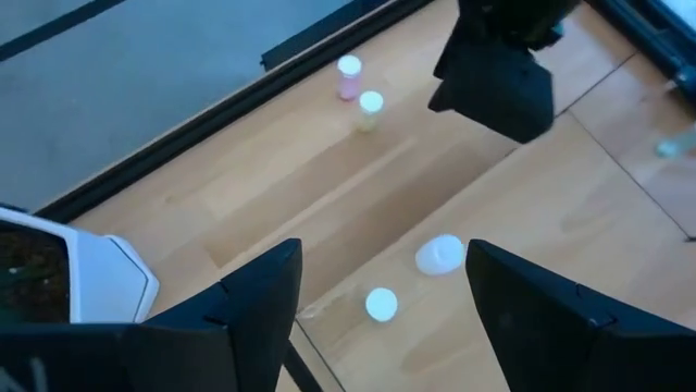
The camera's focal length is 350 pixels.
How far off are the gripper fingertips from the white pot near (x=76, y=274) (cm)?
26.1 centimeters.

